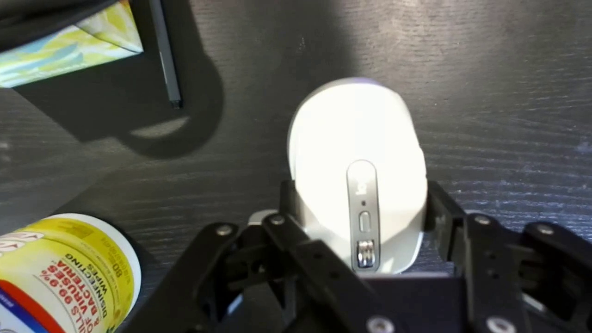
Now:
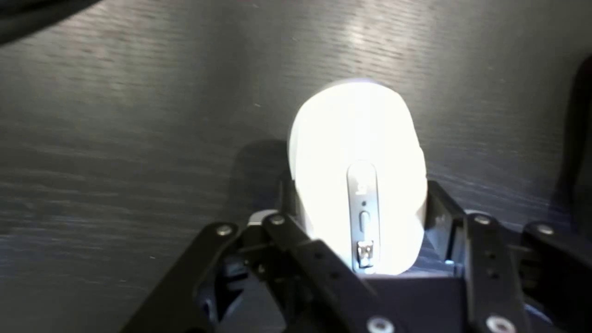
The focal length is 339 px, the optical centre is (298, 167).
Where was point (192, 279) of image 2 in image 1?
on the gripper
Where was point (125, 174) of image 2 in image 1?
hidden
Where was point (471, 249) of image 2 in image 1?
on the gripper
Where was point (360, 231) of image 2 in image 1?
moved
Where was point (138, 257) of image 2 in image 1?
hidden
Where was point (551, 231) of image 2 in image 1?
on the gripper
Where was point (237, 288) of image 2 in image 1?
on the gripper
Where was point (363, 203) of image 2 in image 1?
moved
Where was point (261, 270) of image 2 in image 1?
on the gripper
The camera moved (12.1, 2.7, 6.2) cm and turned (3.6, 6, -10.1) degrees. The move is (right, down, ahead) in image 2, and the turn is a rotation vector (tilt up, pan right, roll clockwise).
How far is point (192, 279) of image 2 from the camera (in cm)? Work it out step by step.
Match in image 1: it moves with the camera, so can't triangulate
Depth by eye ≈ 9.2 cm
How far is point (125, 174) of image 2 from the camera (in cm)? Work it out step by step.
Match in image 1: hidden, so can't triangulate
Depth by eye ≈ 23.0 cm
